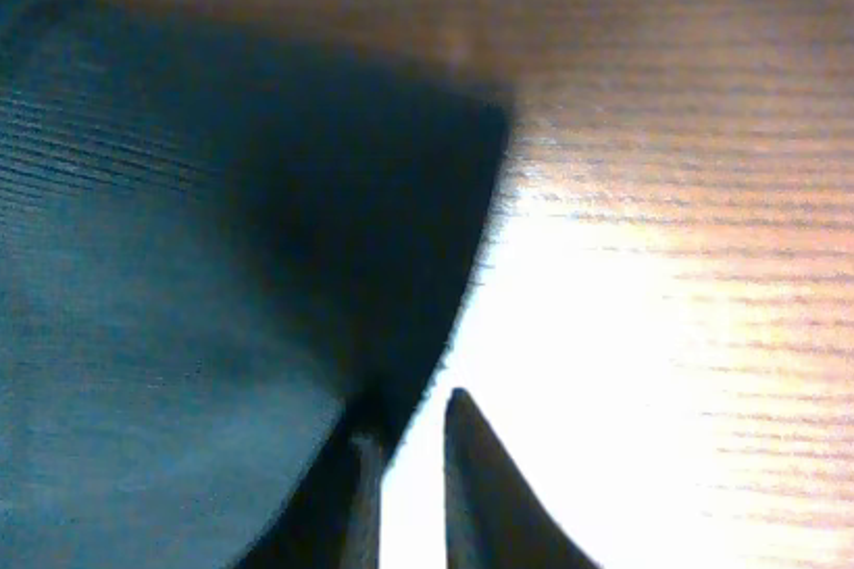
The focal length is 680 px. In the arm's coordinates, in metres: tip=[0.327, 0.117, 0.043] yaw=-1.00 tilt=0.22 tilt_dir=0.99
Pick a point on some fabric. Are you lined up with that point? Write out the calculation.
Fabric: pixel (113, 230)
Going straight down, the gripper lands at: (430, 300)
Error right in the image ≈ -0.067 m
Error up in the image ≈ 0.017 m
Image right, in the arm's axes = (cos(yaw), sin(yaw)) = (cos(-1.00), sin(-1.00)) = (0.540, -0.841)
Image up, in the arm's axes = (-sin(yaw), cos(yaw)) = (0.841, 0.540)
Move = error right × image right + error up × image up = -0.067 × (0.540, -0.841) + 0.017 × (0.841, 0.540) = (-0.022, 0.066) m
Goal = tip + move = (0.327, 0.117) + (-0.022, 0.066) = (0.305, 0.183) m
Length of the move = √((-0.022)² + 0.066²) = 0.070 m
Lined up (within 0.02 m)? 0.070 ≥ 0.02, so no
